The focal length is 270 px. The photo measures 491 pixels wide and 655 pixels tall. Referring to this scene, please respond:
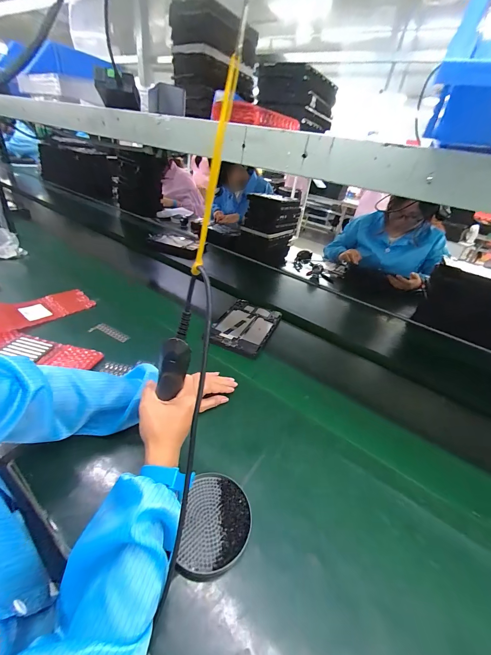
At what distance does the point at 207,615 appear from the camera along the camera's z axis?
296 millimetres

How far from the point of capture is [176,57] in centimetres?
86.3

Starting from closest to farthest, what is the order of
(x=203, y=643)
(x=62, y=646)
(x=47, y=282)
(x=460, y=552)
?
(x=62, y=646)
(x=203, y=643)
(x=460, y=552)
(x=47, y=282)

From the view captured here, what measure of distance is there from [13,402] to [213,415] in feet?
0.958

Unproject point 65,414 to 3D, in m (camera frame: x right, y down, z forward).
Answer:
(-0.268, 0.129, 0.399)

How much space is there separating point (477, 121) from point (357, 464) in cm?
47.6

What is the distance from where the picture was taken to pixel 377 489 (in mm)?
429

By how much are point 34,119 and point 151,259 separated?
0.505 meters

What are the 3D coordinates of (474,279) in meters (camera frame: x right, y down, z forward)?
(0.693, -0.145, 0.813)

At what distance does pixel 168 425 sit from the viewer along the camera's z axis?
1.119ft

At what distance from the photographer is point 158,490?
11.47 inches

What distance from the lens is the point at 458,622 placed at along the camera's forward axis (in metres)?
0.312

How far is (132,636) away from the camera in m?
0.240

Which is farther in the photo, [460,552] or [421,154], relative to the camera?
[460,552]

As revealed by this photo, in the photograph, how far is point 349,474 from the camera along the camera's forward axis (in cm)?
44.3

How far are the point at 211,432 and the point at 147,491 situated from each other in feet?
0.623

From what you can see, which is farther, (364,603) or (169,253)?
(169,253)

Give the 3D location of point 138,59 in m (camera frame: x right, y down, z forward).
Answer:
(-0.540, -1.355, 1.357)

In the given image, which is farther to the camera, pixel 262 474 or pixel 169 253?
pixel 169 253

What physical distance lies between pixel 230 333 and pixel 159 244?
714 millimetres

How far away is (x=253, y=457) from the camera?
0.449 meters

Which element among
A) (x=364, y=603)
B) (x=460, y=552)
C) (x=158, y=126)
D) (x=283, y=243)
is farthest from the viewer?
(x=283, y=243)

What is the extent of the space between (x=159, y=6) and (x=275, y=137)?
1681mm
